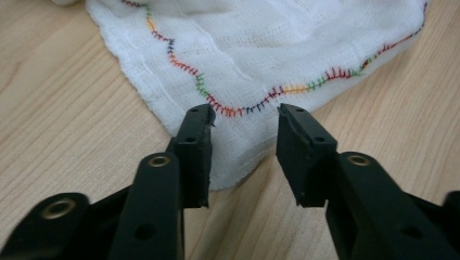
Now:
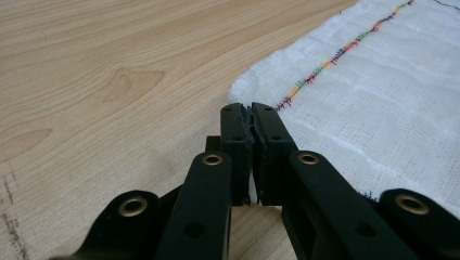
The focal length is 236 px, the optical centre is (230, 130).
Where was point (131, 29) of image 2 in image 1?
out of view
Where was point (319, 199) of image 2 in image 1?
on the gripper
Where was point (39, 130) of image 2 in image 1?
out of view
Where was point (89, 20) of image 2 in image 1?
out of view
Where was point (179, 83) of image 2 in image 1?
out of view
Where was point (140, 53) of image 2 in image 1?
out of view
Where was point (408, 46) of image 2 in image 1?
out of view
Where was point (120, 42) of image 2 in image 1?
out of view
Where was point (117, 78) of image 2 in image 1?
out of view
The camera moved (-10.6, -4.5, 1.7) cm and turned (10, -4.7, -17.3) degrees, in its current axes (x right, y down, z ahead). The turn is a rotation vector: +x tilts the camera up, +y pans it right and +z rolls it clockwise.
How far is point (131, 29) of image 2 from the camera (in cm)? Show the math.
In image 1: out of view, so can't triangulate
Estimated depth ~ 16.0 cm
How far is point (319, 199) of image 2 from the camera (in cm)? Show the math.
In image 1: it moves with the camera, so can't triangulate
Estimated depth ~ 5.9 cm
